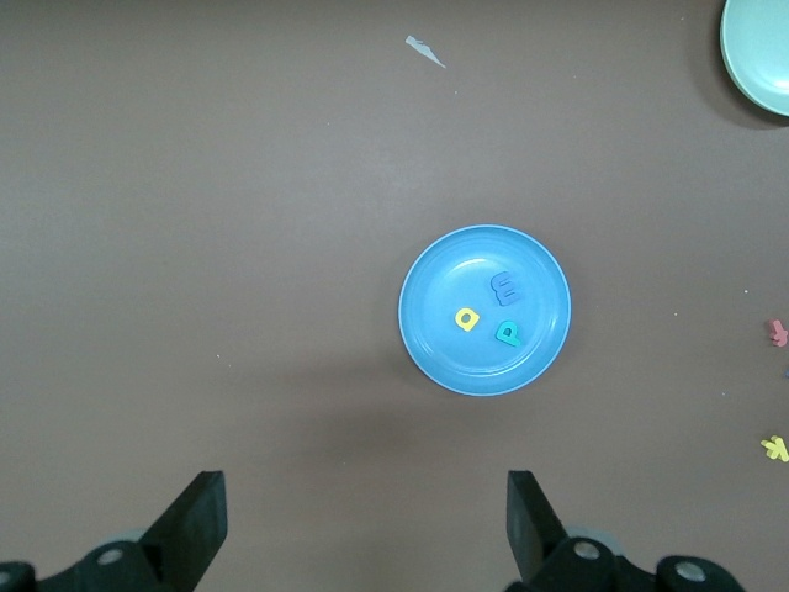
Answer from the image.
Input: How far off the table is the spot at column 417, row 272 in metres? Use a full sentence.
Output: Relative to the table, the height of the spot at column 417, row 272 is 0.020 m.
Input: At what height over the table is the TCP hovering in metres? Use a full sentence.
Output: The fingertips are 0.410 m off the table.
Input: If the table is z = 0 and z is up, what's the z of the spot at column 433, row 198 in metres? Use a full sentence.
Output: The spot at column 433, row 198 is 0.000 m above the table.
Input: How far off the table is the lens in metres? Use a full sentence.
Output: The lens's height over the table is 0.567 m.
